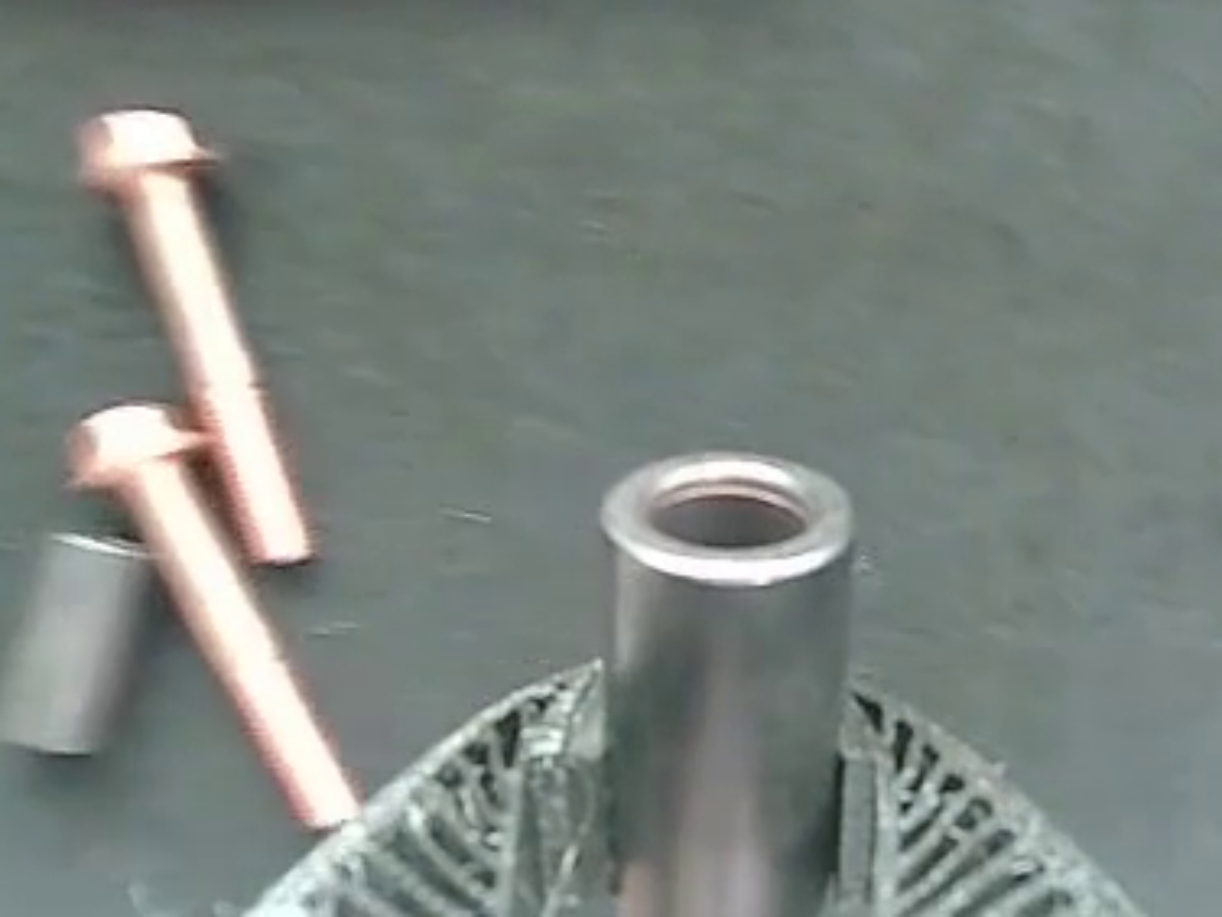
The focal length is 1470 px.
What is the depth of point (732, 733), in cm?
11.4
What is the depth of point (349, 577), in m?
0.260
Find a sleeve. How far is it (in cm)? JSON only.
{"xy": [729, 609], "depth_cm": 10.9}
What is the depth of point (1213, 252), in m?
0.261
